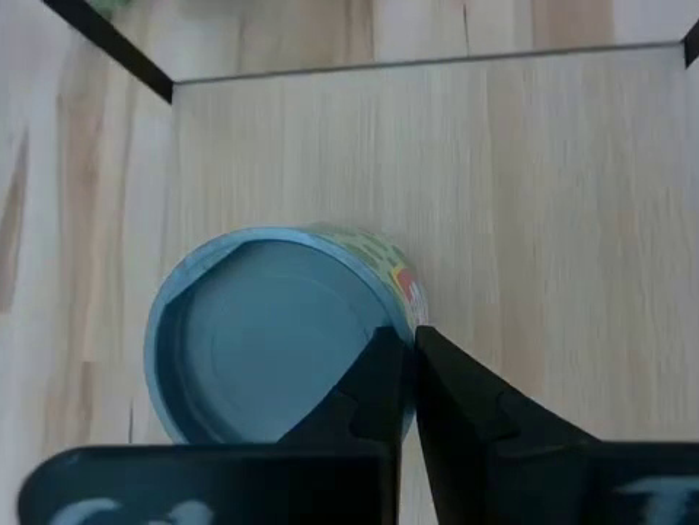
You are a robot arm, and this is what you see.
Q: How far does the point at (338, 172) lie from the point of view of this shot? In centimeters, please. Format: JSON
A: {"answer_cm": 18.0}
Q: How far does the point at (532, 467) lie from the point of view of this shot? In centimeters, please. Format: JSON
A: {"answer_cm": 4.7}
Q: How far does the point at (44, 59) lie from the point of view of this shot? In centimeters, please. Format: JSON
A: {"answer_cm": 27.7}
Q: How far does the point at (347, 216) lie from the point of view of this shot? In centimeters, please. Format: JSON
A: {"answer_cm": 17.7}
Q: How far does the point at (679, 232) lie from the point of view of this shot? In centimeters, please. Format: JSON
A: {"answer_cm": 15.1}
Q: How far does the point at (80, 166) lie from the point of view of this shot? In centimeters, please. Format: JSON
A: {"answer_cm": 26.1}
